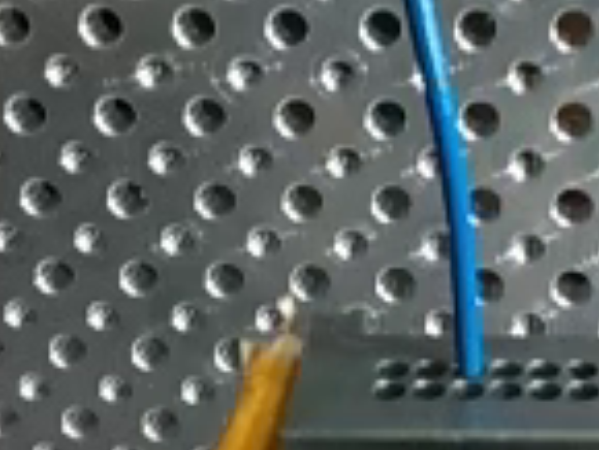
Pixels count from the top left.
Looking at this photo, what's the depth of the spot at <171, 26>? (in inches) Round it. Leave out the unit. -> 11
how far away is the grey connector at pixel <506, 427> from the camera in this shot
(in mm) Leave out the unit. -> 110
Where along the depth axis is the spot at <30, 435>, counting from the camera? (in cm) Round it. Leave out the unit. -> 32
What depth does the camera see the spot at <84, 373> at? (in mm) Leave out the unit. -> 312
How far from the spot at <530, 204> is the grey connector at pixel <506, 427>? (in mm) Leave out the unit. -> 163
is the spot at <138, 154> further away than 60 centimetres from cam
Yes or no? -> no
